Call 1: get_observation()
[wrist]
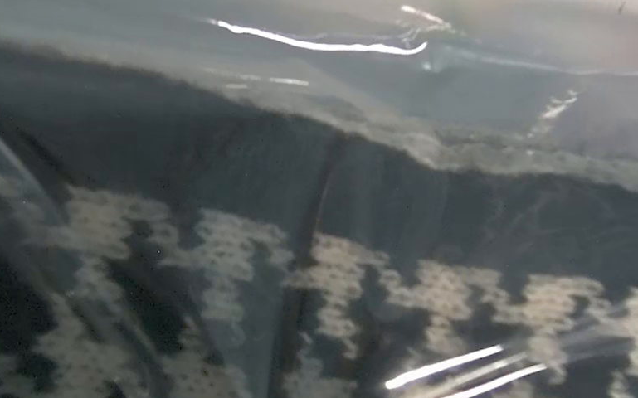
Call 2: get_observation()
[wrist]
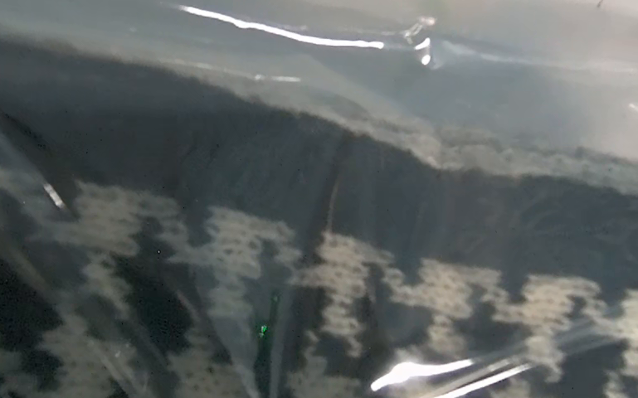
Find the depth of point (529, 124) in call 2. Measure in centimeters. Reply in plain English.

It's roughly 14.3 cm from the lens.

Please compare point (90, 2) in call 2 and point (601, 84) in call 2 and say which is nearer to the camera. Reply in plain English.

Point (90, 2) in call 2.

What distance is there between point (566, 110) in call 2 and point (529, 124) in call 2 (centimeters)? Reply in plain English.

Around 1.2 cm.

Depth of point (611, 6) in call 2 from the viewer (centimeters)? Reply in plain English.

I'd say 15.1 cm.

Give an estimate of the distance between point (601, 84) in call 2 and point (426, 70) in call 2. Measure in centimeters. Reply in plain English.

About 5.2 cm apart.

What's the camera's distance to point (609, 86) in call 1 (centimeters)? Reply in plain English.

Point (609, 86) in call 1 sits about 14.8 cm away.

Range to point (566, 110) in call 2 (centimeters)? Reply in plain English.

14.7 cm or so.

